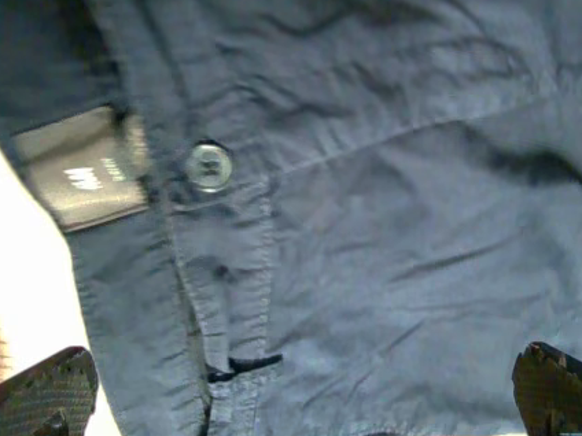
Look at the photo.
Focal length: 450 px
Query: Please report the distance between the lens and the tag.
(a) 245 mm (b) 158 mm
Result: b
Query: right shift needed to reach the button?
(a) No (b) Yes
Result: a
Query: Gripper needs to face the tag. What's the shift across and up/down?
(a) 78 mm to the right / 16 mm up (b) 78 mm to the left / 16 mm up
Result: b
Query: How much does the wrist need to advance for the fingertips to be even with the button?
(a) 43 mm (b) 98 mm (c) 148 mm (d) 65 mm
Result: b
Query: How far is the button displaced vertically from the end effector's aim, in the end effector frame?
Result: 9 mm up
